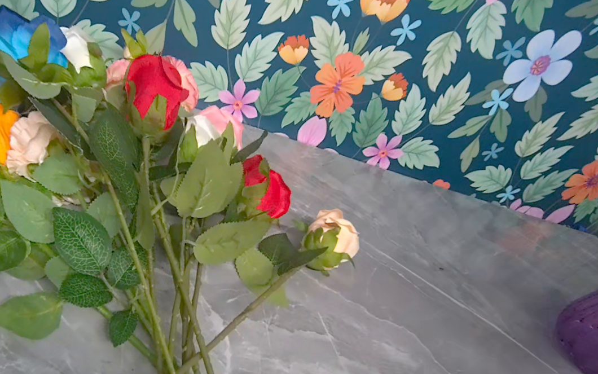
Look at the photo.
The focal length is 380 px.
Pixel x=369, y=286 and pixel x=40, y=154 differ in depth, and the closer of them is pixel x=40, y=154.
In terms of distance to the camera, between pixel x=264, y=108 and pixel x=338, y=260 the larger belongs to pixel x=264, y=108.
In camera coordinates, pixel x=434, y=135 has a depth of 0.667 m.
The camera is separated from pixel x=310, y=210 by 0.449 m.
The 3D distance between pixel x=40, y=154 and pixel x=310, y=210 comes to 0.288 m.
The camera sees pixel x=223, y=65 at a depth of 0.514 m.
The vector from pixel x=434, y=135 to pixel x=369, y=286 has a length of 0.335 m.
